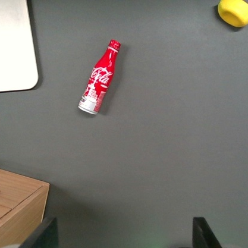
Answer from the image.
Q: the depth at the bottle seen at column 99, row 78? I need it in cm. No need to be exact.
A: 56 centimetres
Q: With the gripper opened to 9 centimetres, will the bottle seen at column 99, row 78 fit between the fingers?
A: yes
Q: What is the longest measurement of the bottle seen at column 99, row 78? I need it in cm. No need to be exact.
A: 19 centimetres
